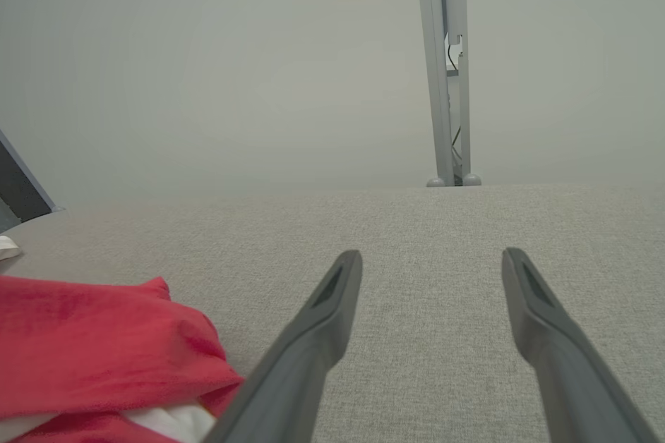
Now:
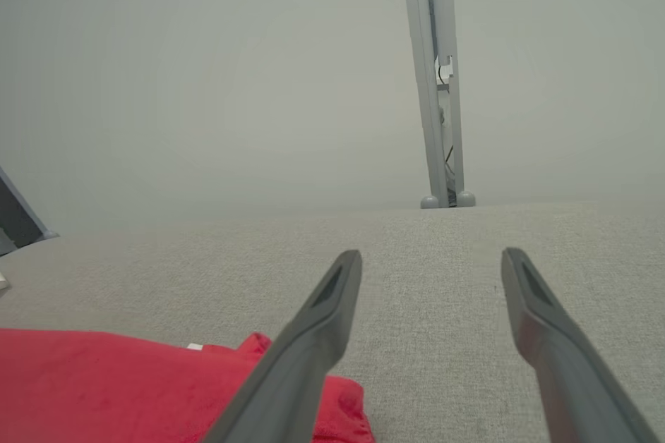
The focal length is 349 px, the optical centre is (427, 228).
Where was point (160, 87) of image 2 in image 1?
[169, 63]
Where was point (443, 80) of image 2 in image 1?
[454, 63]
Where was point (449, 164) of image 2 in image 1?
[456, 148]
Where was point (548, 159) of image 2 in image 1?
[556, 143]
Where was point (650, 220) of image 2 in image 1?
[658, 199]
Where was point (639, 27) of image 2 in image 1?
[652, 9]
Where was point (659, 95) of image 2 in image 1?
out of view
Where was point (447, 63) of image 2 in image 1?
[457, 42]
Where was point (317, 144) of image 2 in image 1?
[324, 123]
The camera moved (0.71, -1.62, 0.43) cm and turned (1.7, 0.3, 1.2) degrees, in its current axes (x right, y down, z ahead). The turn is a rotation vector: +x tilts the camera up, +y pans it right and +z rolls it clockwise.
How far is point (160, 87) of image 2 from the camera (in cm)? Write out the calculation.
Same point in image 1: (169, 63)
Lens distortion: small
Without the rotation = (169, 63) rotated by (-1.7, -0.3, -1.2) degrees = (166, 80)
Parallax in y = 80 − 87 = -7 px, too small to triangulate
Depth ≈ 64.6 cm
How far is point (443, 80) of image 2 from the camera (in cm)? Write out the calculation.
Same point in image 1: (454, 63)
Lens distortion: small
Without the rotation = (454, 63) rotated by (-1.7, -0.3, -1.2) degrees = (449, 75)
Parallax in x = 449 − 443 = 6 px, too small to triangulate
Depth ≈ 62.3 cm
